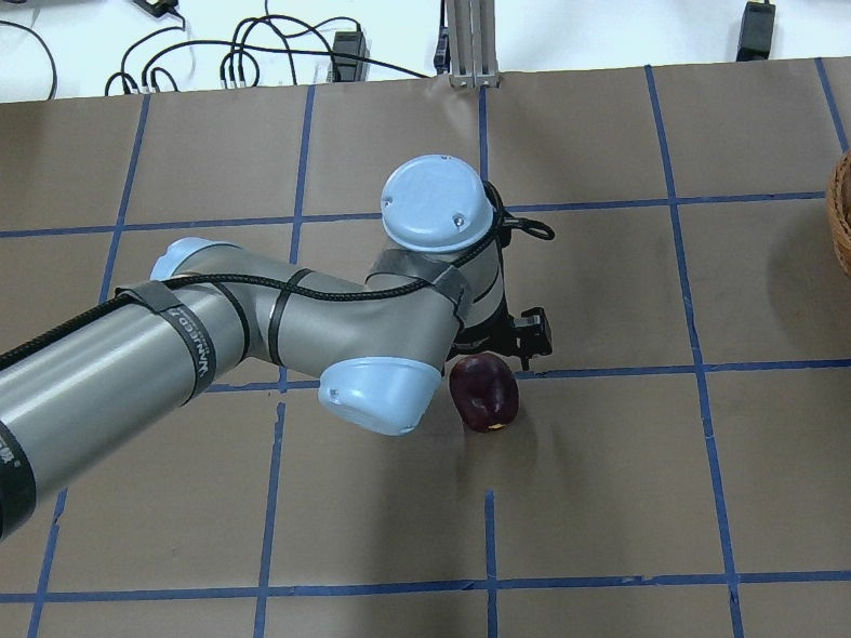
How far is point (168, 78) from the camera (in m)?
1.20
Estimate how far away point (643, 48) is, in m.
1.19
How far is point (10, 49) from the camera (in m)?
1.28
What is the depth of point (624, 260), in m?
0.94
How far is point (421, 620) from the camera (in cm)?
77.4
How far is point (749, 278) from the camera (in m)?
0.92
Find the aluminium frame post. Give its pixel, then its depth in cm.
(474, 64), 103.0 cm
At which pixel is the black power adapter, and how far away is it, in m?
(755, 41), 1.151 m
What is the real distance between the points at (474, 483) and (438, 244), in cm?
37.3
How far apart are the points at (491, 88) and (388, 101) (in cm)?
14.6
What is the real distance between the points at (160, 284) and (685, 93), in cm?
81.6
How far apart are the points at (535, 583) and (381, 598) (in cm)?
16.2
